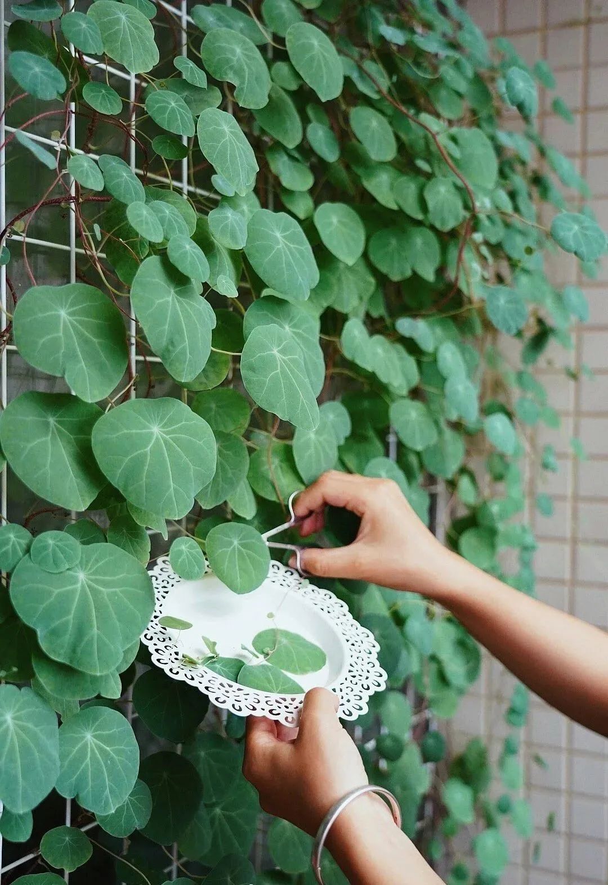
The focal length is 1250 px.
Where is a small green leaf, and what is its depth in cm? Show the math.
Location: (314, 59)
Opposite edges: (294, 24), (336, 97)
Apparent size = √((336 − 294)² + (97 − 24)²) = 84 px
Real size ≈ 7.4 cm
Depth = focal length × real size ÷ apparent size = 1250 × 7.4 ÷ 84 = 110.1 cm
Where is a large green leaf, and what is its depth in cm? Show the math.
Location: (85, 607)
Opposite edges: (12, 604), (152, 607)
Apparent size = √((152 − 12)² + (607 − 604)²) = 140 px
Real size ≈ 9.7 cm
Depth = focal length × real size ÷ apparent size = 1250 × 9.7 ÷ 140 = 86.6 cm
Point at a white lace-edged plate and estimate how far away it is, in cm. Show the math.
Location: (243, 627)
Opposite edges: (154, 612), (385, 673)
Apparent size = √((385 − 154)² + (673 − 612)²) = 239 px
Real size ≈ 19.0 cm
Depth = focal length × real size ÷ apparent size = 1250 × 19.0 ÷ 239 = 99.4 cm
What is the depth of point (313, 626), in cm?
102.3
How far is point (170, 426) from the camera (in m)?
0.897
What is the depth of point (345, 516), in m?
1.123
